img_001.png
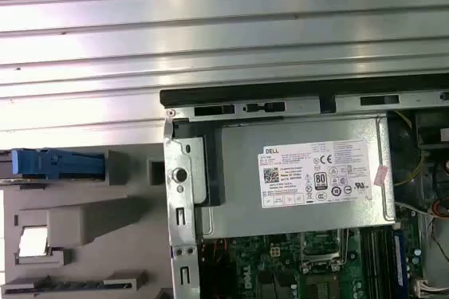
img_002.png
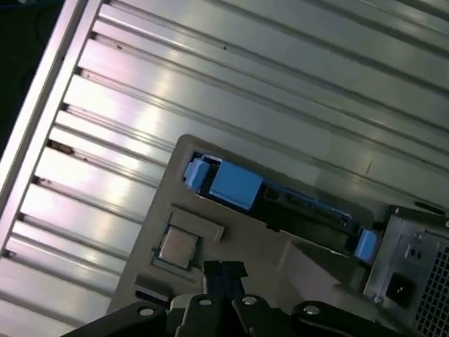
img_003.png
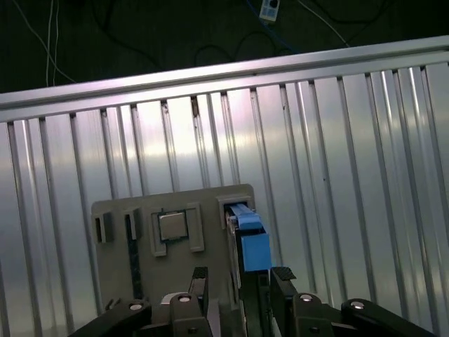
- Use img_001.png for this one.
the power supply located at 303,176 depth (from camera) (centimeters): 22.0
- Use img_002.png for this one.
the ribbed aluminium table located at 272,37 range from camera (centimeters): 37.5
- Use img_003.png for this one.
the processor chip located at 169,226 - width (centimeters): 3.1
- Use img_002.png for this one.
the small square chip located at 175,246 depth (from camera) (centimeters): 34.6
